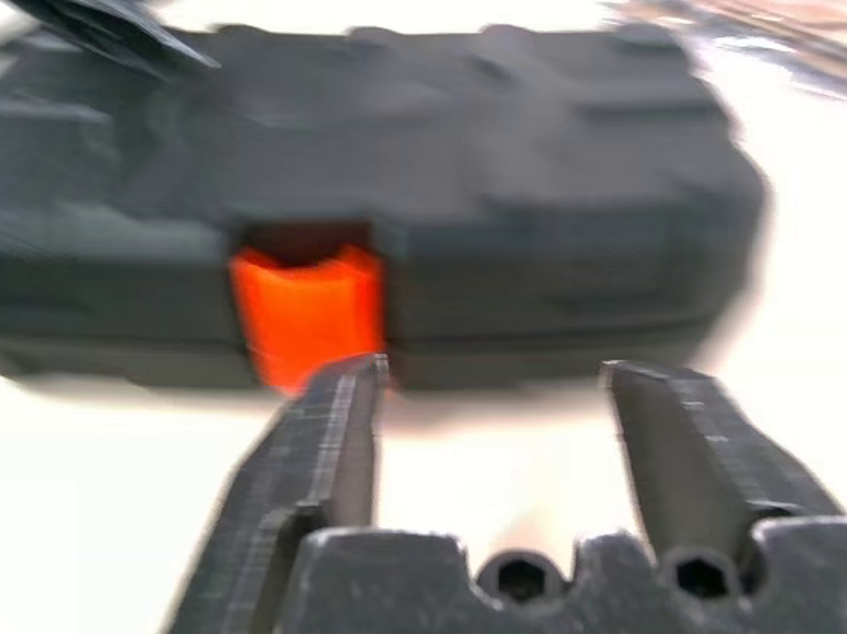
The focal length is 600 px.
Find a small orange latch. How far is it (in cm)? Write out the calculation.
Pixel: (309, 317)
Edge pixels: (243, 321), (380, 317)
Apparent size = √((380 − 243)² + (321 − 317)²) = 137 px
Physical size ≈ 3.3 cm
Distance = focal length × physical size / apparent size = 600 × 3.3 / 137 = 14.5 cm
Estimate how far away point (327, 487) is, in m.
0.06
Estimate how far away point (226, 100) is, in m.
0.17
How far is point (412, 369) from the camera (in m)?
0.15
